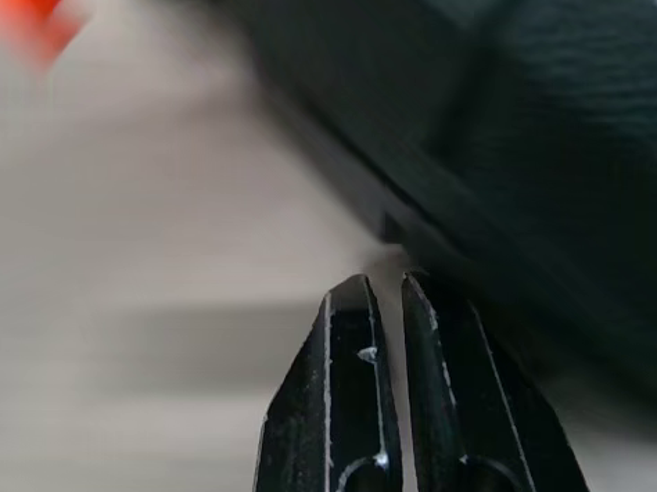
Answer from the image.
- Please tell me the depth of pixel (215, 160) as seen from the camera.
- around 10.5 cm
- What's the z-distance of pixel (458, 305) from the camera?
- around 7.8 cm
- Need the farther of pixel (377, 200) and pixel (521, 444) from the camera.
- pixel (377, 200)
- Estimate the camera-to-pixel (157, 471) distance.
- around 8.3 cm
